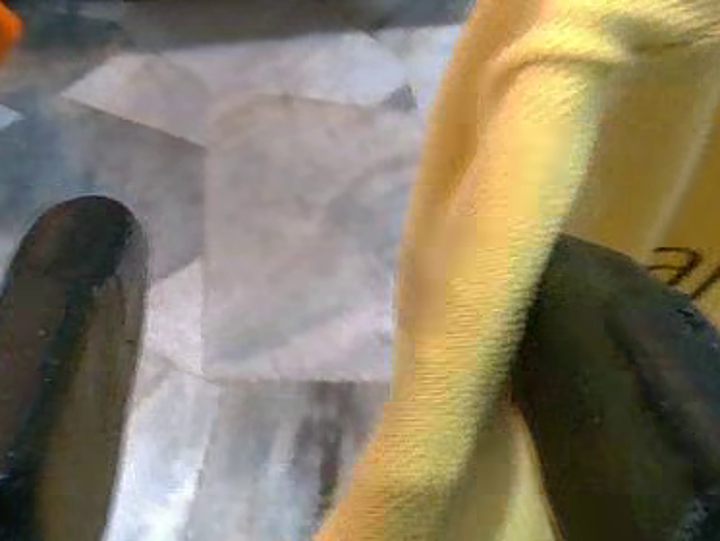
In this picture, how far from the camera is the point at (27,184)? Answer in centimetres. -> 112.8 cm
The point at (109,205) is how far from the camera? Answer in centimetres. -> 8.7 cm
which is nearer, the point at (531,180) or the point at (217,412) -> The point at (531,180)
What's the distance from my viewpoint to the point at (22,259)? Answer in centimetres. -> 7.8 cm
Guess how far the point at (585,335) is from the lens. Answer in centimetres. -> 7.7 cm
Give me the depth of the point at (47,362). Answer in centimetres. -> 6.3 cm
